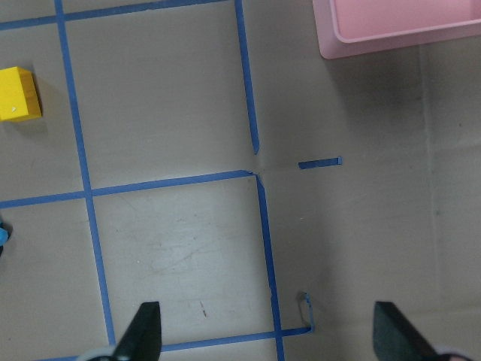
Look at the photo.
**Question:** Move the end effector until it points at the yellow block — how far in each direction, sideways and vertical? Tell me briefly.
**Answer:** 29.9 centimeters to the left and 13.5 centimeters up should do it.

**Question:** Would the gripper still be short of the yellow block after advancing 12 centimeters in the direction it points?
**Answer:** Yes.

